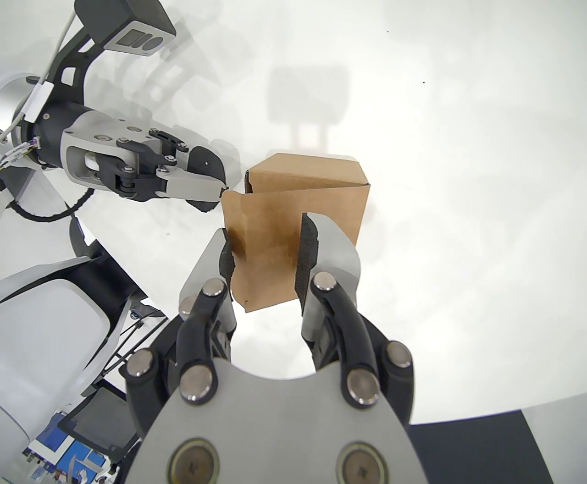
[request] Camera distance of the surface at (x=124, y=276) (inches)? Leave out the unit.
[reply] 28.5
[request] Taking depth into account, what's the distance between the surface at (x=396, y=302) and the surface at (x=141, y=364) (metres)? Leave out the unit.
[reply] 0.280
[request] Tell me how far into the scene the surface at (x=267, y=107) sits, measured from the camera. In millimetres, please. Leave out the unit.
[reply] 201
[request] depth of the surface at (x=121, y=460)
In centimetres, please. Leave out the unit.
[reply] 124.4
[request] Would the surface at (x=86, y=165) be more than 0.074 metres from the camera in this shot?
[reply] Yes.
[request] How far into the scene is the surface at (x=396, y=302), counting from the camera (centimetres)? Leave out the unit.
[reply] 27.0
